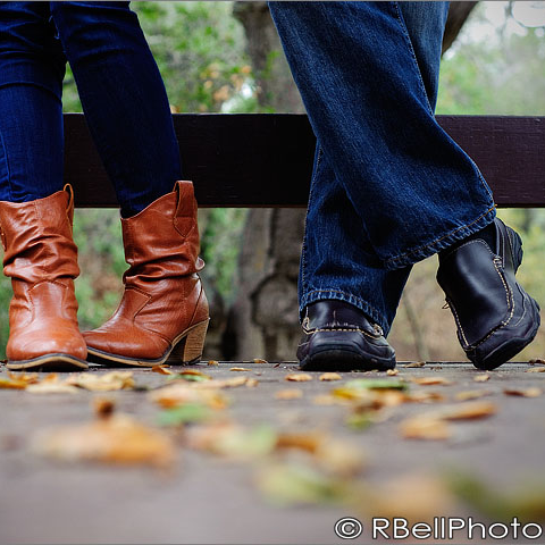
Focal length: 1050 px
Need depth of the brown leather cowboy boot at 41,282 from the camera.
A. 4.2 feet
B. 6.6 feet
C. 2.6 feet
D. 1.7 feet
A
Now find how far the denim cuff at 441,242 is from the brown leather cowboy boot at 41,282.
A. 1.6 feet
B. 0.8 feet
A
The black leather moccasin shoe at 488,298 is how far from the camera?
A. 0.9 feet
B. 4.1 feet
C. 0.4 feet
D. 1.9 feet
B
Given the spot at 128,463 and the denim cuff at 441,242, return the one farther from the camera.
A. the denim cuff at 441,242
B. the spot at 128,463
A
